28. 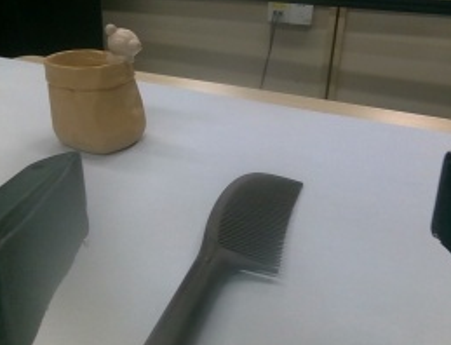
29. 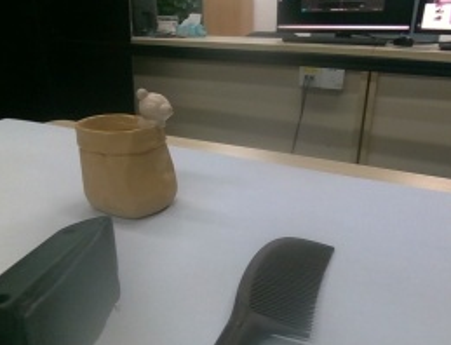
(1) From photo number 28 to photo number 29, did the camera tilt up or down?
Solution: Up.
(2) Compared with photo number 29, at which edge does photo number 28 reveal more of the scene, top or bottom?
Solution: Bottom.
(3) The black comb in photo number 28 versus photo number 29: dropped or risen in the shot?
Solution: Risen.
